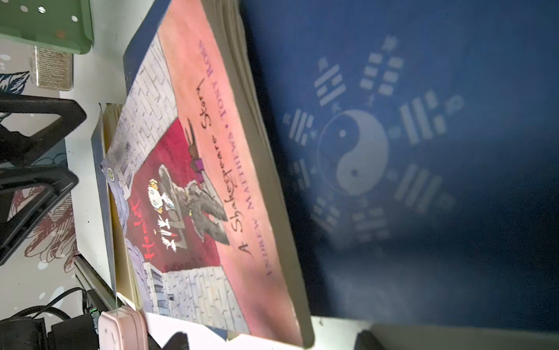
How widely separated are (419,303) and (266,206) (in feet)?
0.170

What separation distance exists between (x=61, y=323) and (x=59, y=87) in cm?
34.9

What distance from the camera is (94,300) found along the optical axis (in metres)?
0.423

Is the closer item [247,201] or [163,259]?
[247,201]

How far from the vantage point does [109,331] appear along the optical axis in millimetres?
265

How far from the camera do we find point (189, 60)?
11.1cm

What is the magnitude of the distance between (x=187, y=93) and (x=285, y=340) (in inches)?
4.02

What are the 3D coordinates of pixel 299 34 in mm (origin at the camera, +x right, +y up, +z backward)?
(7, 45, -94)

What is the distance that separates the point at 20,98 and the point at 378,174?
0.753 ft

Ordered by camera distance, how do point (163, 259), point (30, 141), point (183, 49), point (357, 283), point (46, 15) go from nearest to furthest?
1. point (357, 283)
2. point (183, 49)
3. point (163, 259)
4. point (30, 141)
5. point (46, 15)

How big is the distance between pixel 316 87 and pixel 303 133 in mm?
15

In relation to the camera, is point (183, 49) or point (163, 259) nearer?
point (183, 49)

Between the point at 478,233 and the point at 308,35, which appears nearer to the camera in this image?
the point at 478,233

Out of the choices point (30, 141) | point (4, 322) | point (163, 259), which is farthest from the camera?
point (4, 322)

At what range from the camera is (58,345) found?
34.6 centimetres

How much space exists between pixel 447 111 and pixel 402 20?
0.024 meters

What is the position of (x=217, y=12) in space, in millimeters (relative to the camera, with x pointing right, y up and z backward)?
(-24, 57, -103)

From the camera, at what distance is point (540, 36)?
0.051 meters

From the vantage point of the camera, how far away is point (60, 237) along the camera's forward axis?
24.10 inches

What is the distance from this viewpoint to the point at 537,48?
51mm

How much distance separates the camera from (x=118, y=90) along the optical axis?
0.273 m

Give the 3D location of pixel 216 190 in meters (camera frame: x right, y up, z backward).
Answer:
(-0.028, -0.007, -0.114)

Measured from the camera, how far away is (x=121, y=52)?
0.260 m
